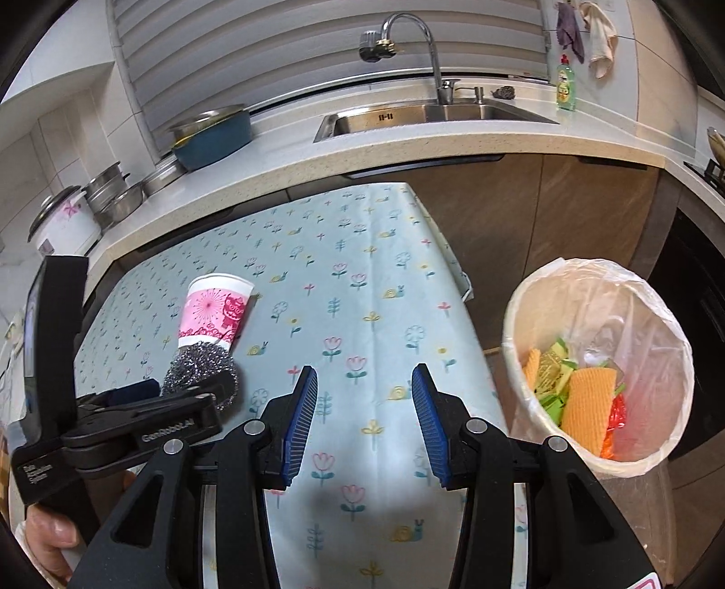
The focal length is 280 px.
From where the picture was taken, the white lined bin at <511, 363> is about 202 mm away.
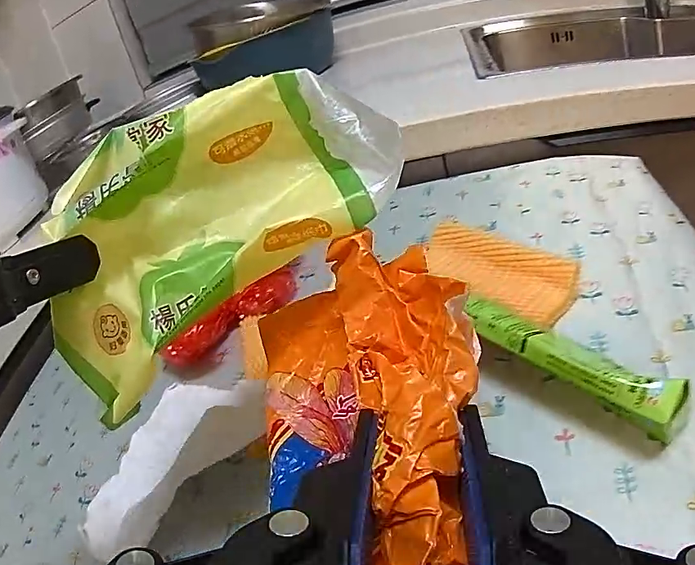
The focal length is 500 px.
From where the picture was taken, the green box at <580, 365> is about 218 mm away.
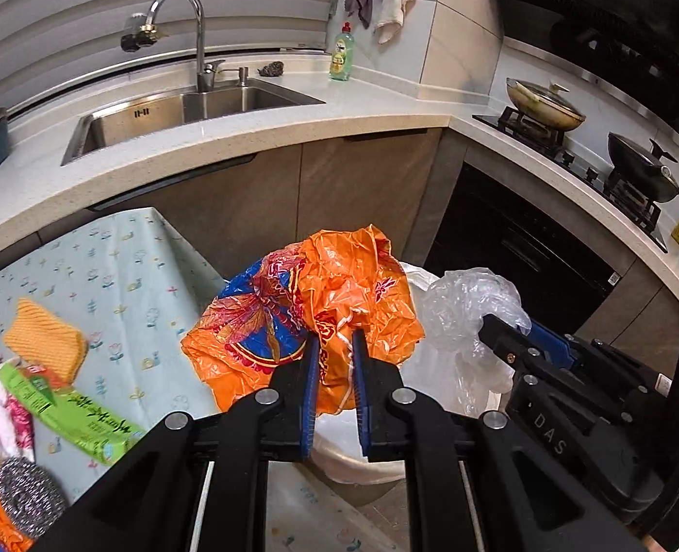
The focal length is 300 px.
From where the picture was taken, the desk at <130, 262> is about 286 mm away.
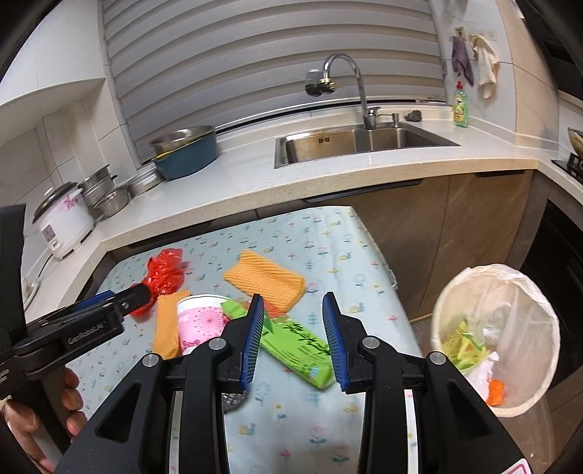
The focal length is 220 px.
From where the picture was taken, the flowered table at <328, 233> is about 403 mm away.
